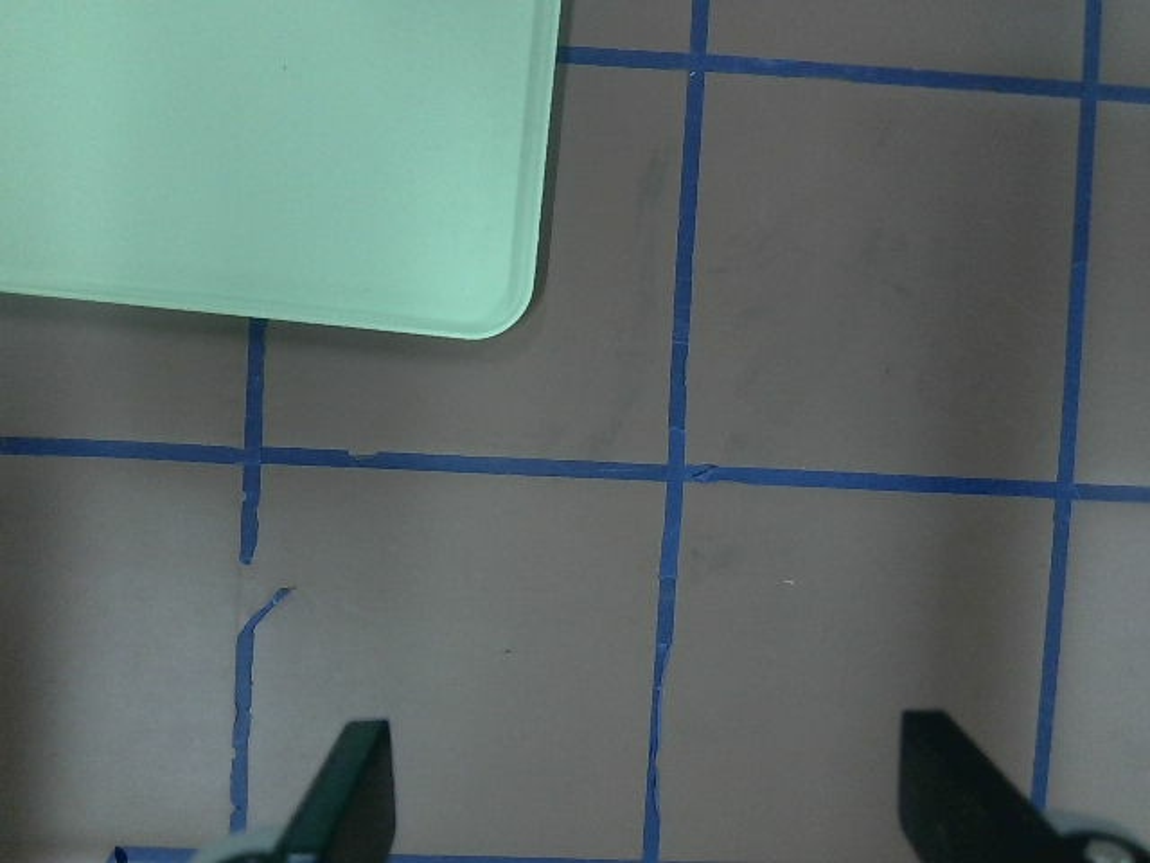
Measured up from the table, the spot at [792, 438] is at 0 millimetres.
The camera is 484 millimetres above the table.
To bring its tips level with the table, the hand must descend 326 millimetres.
